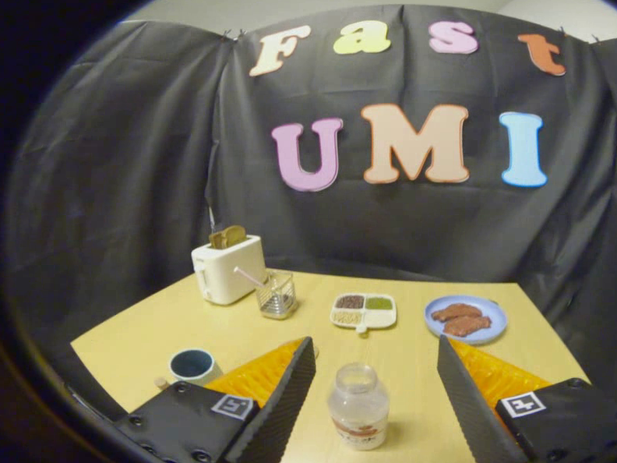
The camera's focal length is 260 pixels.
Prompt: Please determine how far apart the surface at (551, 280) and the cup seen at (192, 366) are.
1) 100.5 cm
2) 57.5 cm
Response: 1

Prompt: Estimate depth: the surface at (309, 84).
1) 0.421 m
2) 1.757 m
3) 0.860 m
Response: 3

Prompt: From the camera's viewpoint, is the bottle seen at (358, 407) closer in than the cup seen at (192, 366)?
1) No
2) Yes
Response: 2

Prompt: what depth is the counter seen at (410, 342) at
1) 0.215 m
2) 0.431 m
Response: 2

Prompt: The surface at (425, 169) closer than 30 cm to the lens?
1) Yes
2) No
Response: 2

